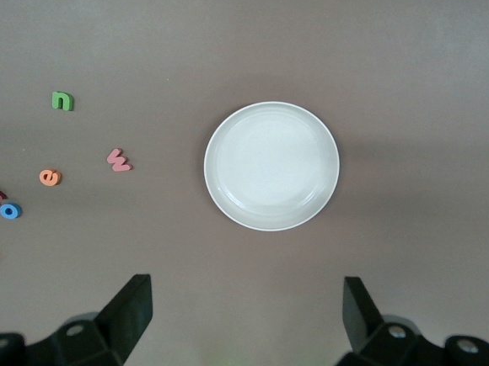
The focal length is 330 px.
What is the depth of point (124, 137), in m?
0.48
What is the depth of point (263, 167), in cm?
49.7
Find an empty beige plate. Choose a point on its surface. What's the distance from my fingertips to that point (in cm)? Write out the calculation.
Where the fingertips would meet: at (250, 283), depth ≈ 16.4 cm
Empty beige plate: at (272, 166), depth ≈ 49.8 cm
Ahead = object depth − fingertip depth = 49.8 − 16.4 = 33.4 cm
Right of the fingertips ≈ 1.2 cm
Down from the fingertips ≈ -5.9 cm
Total distance = √(ahead² + right² + down²) = √(33.4² + 1.2² + (-5.9)²) = 33.9 cm
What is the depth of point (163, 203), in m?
0.51
